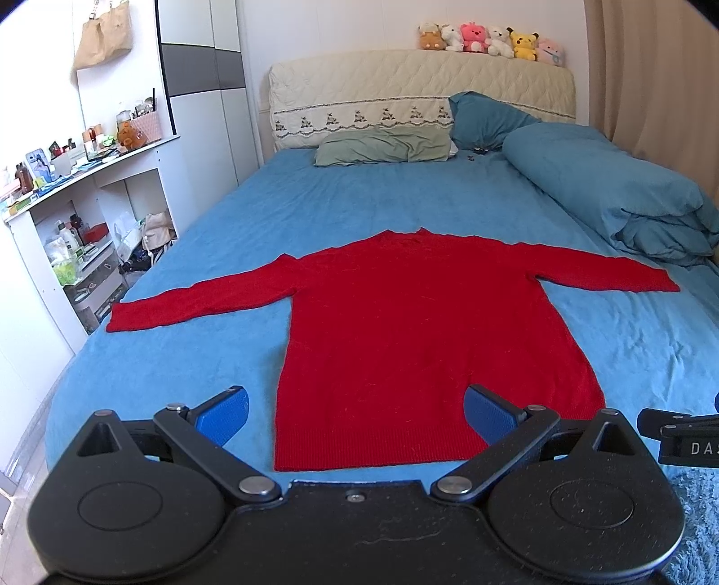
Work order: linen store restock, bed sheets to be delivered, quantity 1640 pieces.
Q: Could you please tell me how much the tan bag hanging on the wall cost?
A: I'm afraid the photo can't tell me what the bag cost.
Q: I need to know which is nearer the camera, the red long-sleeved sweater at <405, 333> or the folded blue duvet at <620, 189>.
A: The red long-sleeved sweater is the nearer one.
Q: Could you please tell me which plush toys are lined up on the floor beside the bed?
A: The plush toys are actually lined up on top of the headboard, not on the floor.
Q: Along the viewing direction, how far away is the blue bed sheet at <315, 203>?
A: Roughly 101.1 centimeters.
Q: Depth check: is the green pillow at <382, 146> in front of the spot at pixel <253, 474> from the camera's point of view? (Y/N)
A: N.
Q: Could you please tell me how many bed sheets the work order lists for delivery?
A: The work order lists 1640 pieces.
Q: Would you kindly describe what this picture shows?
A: A bedroom is shown with a red long-sleeved top spread out on a blue-covered bed, plush toys along the headboard, a cluttered white desk to the left, and black gripper jaws in the foreground.
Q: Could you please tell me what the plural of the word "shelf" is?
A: Shelves
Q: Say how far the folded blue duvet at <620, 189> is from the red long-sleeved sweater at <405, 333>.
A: About 67.8 centimeters.
